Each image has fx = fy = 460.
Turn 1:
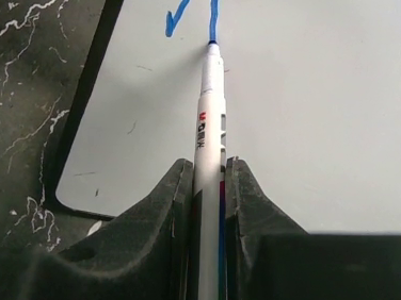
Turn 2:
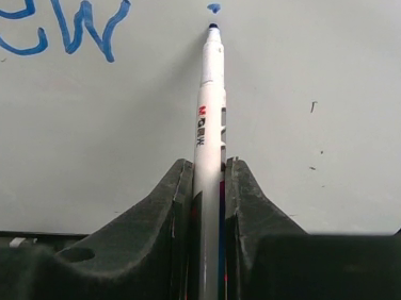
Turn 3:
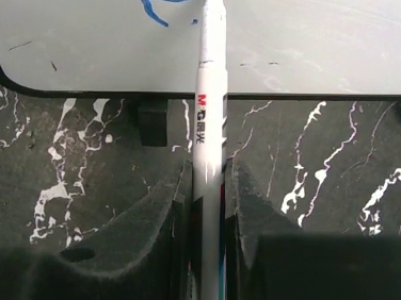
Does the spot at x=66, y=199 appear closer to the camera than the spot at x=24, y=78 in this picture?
No.
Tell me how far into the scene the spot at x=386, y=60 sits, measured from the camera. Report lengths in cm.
19.8 centimetres.
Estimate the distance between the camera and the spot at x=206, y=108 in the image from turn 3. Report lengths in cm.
14.3 centimetres.
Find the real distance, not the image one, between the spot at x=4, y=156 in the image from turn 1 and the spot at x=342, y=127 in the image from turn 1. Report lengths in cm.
19.7 centimetres.
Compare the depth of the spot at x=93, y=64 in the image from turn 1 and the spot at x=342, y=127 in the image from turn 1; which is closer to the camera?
The spot at x=93, y=64 in the image from turn 1.
